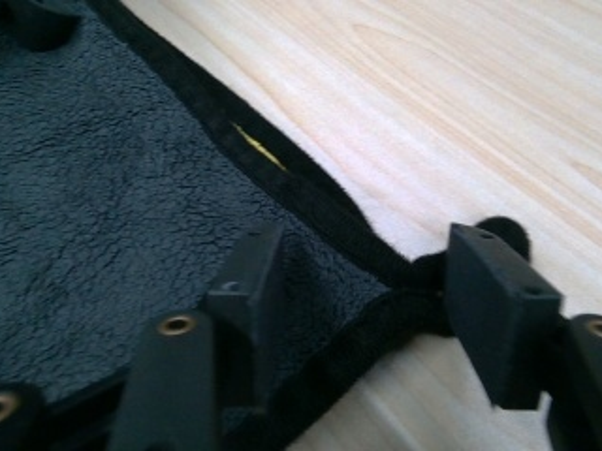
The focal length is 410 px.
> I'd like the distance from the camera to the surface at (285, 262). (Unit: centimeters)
about 9.5 centimeters
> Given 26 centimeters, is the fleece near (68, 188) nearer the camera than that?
yes
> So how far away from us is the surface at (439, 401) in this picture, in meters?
about 0.098 meters
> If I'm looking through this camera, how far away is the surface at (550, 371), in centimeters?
about 6.3 centimeters
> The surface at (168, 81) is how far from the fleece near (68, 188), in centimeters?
about 5.2 centimeters
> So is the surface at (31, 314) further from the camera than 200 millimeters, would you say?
no
